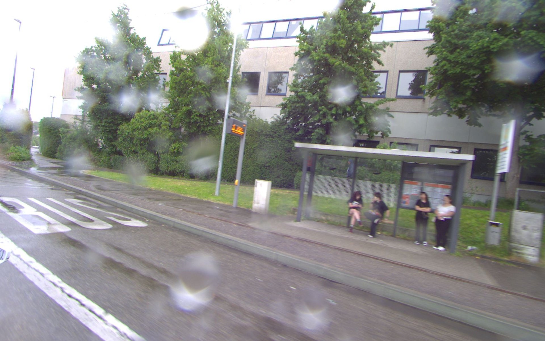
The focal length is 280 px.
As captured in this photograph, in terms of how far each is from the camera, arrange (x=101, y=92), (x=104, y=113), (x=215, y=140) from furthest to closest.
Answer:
1. (x=104, y=113)
2. (x=101, y=92)
3. (x=215, y=140)

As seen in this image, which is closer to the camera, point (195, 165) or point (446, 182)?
point (446, 182)

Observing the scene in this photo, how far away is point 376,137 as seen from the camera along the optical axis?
755 inches

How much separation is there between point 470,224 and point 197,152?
671 inches

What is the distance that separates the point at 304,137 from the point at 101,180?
11.2 meters

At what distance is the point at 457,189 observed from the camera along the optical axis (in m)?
8.13

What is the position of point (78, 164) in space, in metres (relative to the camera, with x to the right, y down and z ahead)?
(-17.02, -1.18, 24.37)

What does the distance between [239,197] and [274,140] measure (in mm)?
5584

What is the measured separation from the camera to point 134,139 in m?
20.3

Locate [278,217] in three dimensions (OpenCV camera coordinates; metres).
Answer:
(0.15, 1.34, 9.86)

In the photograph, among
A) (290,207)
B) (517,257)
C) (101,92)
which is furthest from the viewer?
(101,92)

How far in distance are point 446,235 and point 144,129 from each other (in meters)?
18.6

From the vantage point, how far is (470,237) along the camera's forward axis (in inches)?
348

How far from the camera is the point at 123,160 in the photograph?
71.4 ft

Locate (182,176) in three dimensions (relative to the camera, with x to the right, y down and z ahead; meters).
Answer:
(-6.40, -0.14, 19.69)

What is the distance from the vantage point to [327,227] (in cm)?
934

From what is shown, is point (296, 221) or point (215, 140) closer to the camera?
point (296, 221)

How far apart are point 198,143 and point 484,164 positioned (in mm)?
22090

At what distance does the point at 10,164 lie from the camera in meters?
15.9

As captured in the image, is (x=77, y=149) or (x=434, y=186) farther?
(x=77, y=149)

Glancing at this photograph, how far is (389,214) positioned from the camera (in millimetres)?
8674

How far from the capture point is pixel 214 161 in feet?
60.6

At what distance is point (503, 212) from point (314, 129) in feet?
32.0
